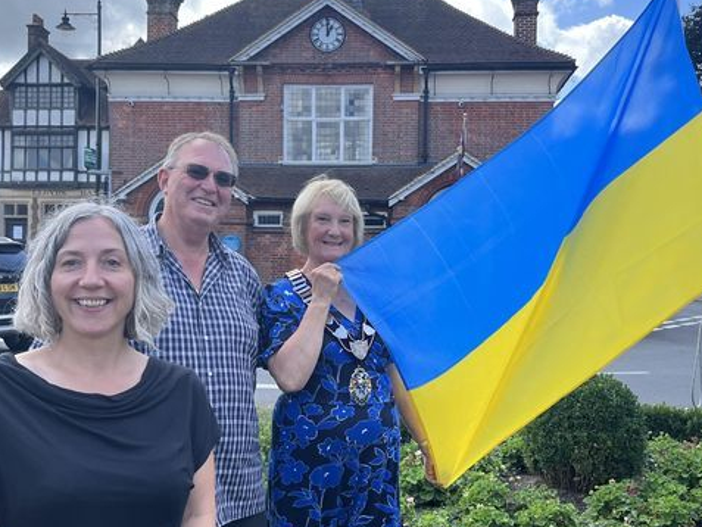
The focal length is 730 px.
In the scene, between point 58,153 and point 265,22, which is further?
point 58,153

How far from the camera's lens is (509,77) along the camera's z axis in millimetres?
23552

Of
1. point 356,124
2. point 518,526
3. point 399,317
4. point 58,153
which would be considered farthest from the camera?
point 58,153

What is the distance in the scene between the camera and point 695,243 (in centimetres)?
315

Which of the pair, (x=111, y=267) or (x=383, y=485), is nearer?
(x=111, y=267)

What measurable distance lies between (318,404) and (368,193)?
19.7 meters

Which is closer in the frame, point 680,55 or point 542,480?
point 680,55

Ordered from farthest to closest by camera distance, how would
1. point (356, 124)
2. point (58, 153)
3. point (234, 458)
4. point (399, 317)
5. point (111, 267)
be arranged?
point (58, 153)
point (356, 124)
point (399, 317)
point (234, 458)
point (111, 267)

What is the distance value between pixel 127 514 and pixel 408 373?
57.3 inches

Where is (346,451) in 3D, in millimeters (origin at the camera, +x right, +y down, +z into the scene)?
(-17, 691, 2680)

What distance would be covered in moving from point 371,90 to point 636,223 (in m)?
21.4

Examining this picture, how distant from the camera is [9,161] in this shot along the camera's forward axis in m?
35.9

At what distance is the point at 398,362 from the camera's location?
9.85 ft

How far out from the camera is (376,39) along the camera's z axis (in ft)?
77.2

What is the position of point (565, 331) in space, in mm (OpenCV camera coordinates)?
(910, 291, 3137)

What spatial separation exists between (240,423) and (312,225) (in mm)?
832

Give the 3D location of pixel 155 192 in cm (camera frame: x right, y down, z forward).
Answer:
(-605, -220, 2250)

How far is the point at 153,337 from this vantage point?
2.20 meters

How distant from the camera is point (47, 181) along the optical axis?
3563 cm

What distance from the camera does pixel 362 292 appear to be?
9.82 ft

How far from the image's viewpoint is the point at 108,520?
70.3 inches

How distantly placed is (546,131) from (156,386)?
2124 mm

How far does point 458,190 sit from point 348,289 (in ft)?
2.44
